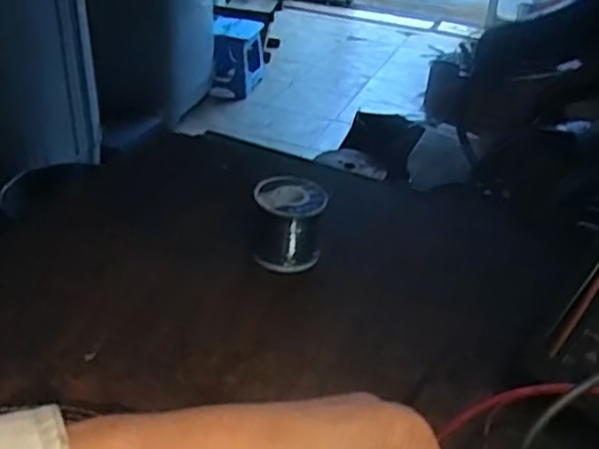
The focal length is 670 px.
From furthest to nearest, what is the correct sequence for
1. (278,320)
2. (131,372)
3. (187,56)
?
(187,56), (278,320), (131,372)

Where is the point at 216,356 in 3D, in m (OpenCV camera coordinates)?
(-0.051, 0.081, 0.411)

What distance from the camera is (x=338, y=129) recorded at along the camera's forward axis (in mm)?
2738

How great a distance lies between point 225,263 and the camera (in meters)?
0.478

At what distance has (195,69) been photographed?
2.661 metres

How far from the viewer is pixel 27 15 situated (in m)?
1.787

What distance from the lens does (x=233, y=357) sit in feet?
1.352

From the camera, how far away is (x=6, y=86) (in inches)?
71.98

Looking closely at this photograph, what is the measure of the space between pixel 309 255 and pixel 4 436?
312 millimetres

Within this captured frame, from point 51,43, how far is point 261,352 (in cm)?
169.5

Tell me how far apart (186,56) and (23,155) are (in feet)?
2.835

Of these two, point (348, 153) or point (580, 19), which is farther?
point (348, 153)

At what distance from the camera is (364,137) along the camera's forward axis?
90.81 inches

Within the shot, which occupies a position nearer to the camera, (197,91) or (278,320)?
(278,320)

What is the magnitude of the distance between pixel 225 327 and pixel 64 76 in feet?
5.632

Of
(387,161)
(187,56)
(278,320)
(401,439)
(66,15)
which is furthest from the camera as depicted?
(187,56)

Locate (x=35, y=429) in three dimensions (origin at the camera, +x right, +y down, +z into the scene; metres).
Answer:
(-0.078, 0.061, 0.197)

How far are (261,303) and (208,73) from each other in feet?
8.110

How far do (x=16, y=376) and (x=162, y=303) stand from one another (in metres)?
0.097

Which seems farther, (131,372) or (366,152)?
(366,152)

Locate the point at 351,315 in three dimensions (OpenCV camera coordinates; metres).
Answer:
(0.035, 0.061, 0.448)

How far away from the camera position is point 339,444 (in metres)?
0.201

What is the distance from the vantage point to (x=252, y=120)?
279.0 cm
